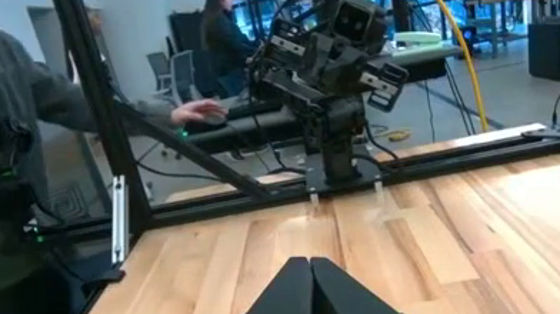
Input: Let me know the depth of pixel (457, 236).
Options: 106.5cm | 57.4cm
Output: 57.4cm
Input: Estimate the distance between the camera and pixel (542, 40).
Options: 436.4cm | 805.9cm
Output: 436.4cm
Input: Say whether pixel (302, 223) is located less than 29cm from the camera that shot this.
Options: Yes | No
Output: No
Input: Camera-to-pixel (400, 223) range?
Options: 31.2cm | 64.0cm | 15.3cm
Output: 64.0cm
Input: Give me the range from the camera to pixel (177, 240).
Options: 52.3cm | 73.5cm | 103.3cm | 145.3cm
Output: 73.5cm
